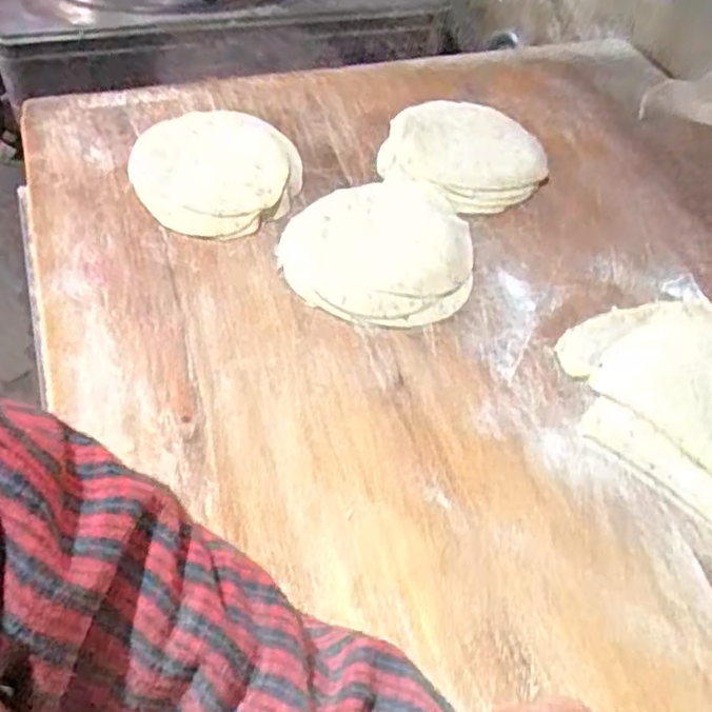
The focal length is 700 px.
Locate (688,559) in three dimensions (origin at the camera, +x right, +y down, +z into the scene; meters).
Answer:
(0.239, 0.146, 0.502)

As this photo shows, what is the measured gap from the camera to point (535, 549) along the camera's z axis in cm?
49.8

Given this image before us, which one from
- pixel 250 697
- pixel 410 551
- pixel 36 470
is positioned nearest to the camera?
pixel 36 470

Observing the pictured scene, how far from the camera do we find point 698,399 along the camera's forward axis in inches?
21.83

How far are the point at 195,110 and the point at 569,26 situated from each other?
1.875 ft

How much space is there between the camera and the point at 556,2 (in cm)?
98.9

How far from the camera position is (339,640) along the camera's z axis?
14.51 inches

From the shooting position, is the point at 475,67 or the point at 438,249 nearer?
the point at 438,249

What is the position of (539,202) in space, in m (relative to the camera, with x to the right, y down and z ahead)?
(0.190, -0.158, 0.720)

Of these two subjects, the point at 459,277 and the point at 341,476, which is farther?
the point at 459,277

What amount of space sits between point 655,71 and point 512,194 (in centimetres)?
36.2

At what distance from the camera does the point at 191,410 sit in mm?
547

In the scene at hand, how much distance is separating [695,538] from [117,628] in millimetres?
414

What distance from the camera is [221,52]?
1.247m

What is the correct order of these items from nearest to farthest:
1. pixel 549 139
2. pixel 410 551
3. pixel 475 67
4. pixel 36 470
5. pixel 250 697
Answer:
pixel 36 470, pixel 250 697, pixel 410 551, pixel 549 139, pixel 475 67

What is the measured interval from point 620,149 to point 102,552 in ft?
2.284

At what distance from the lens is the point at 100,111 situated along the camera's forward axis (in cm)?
78.6

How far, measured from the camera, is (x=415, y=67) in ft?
2.840

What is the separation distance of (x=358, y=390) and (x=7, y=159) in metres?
2.023

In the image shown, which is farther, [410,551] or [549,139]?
[549,139]

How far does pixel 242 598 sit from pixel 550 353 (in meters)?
0.370

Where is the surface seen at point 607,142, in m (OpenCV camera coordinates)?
(0.278, -0.236, 0.774)

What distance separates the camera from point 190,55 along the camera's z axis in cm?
123.5
